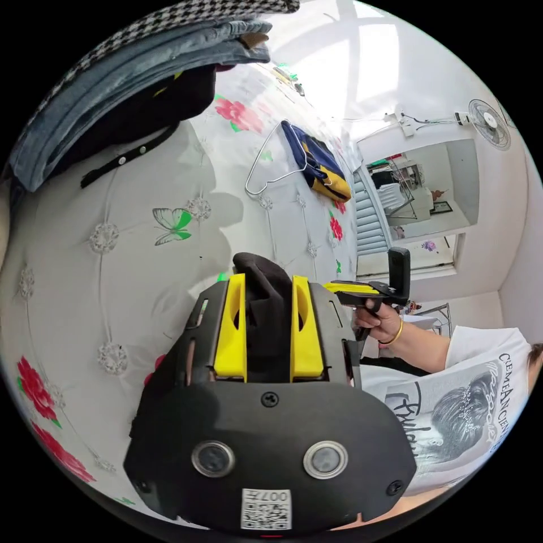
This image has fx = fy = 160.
I'd like the distance from the camera to the spot at (271, 182). -> 224 mm
Depth estimate for the spot at (186, 276), please. -> 126 mm
Of the spot at (334, 364) and the spot at (315, 250), which sits deeper in the scene? -> the spot at (315, 250)
Does the spot at (333, 201) or the spot at (324, 360) sit farther from the camera? -> the spot at (333, 201)
What's the 3D distance the spot at (333, 201) to the spot at (324, 360)? -> 460 mm
Along the viewing direction, how far away is the spot at (313, 216)? -> 306 mm
